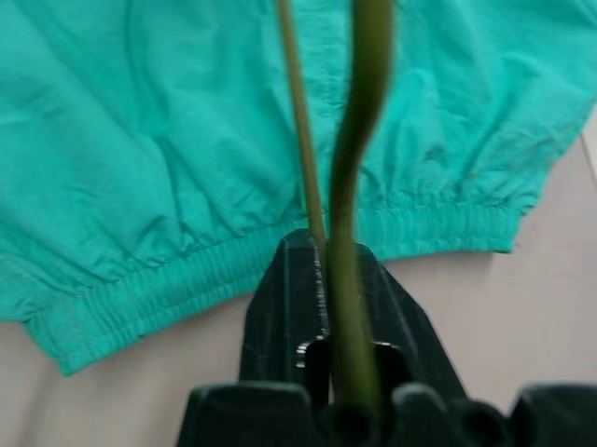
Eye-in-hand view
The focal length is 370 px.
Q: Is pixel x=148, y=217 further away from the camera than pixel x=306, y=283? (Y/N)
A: Y
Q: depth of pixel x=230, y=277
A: Estimated at 4.8 inches.
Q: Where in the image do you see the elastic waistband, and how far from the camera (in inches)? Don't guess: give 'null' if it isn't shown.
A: x=159, y=290, 5.1 inches
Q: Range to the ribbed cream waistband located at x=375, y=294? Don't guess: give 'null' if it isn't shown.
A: null
